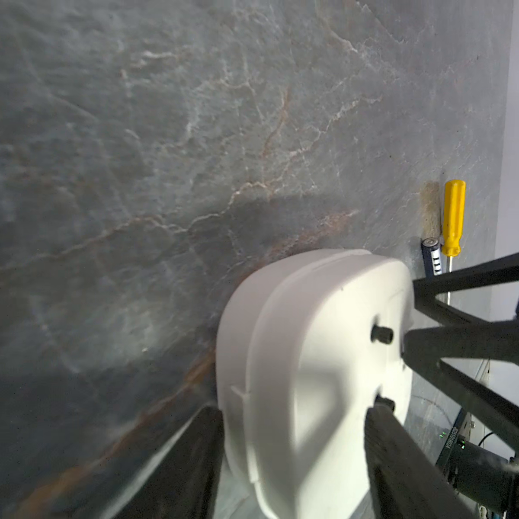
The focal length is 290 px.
For the battery, what's the left/right correction for the gripper, in cm?
Estimate: 12.0 cm to the right.
What advance is still needed to bring the fingertips level with the battery, in cm?
Around 15.6 cm forward.
